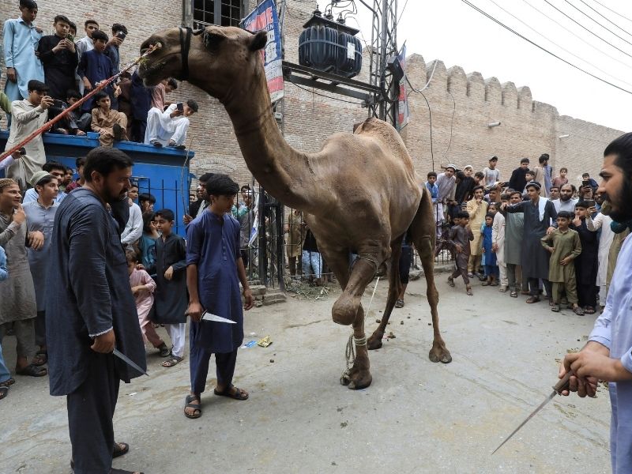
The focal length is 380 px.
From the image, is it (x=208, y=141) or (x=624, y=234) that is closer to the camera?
(x=624, y=234)

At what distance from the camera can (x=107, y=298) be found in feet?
6.81

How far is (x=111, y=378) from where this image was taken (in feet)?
7.43

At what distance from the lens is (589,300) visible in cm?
631

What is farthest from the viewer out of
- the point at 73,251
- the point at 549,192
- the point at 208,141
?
the point at 208,141

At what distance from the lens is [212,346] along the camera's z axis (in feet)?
10.1

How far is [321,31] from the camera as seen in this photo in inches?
291

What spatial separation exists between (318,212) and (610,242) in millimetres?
5744

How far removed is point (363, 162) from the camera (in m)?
3.05

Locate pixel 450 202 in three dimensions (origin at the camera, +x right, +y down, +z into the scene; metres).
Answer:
(3.68, -0.94, 10.50)

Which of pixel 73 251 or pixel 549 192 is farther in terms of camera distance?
pixel 549 192

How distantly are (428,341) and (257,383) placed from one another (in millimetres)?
2200

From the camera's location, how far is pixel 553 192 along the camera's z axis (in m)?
8.27

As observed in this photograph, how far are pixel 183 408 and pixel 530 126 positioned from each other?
2267cm

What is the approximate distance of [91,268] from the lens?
6.63ft

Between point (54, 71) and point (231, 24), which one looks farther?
point (231, 24)

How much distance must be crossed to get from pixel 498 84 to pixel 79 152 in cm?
2001

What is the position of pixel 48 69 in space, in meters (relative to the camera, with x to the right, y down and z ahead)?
(-4.30, -2.69, 6.20)

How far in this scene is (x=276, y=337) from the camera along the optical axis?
4.95 metres

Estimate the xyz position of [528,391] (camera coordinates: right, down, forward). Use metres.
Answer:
(1.89, 1.37, 3.41)

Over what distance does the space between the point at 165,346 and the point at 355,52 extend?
21.5 feet

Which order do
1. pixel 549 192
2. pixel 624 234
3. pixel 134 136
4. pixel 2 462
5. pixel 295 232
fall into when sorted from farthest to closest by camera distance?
pixel 549 192 → pixel 295 232 → pixel 134 136 → pixel 624 234 → pixel 2 462

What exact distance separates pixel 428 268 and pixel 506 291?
13.6 feet
